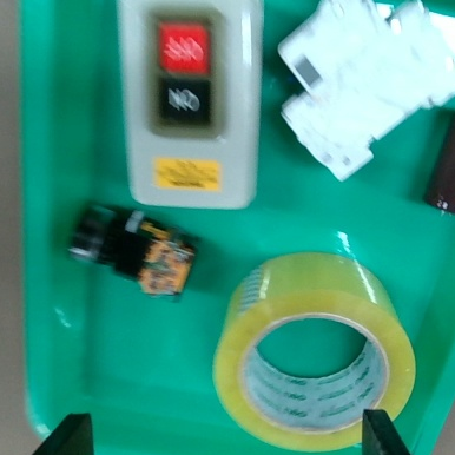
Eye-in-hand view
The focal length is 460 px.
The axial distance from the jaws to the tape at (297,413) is 11.4 centimetres.
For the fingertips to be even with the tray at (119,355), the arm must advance 14.5 centimetres.
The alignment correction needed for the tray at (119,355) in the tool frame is 8.5 centimetres left and 2.4 centimetres down.
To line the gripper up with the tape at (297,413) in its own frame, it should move 3.4 centimetres right and 5.0 centimetres down.
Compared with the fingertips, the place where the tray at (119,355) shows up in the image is higher.
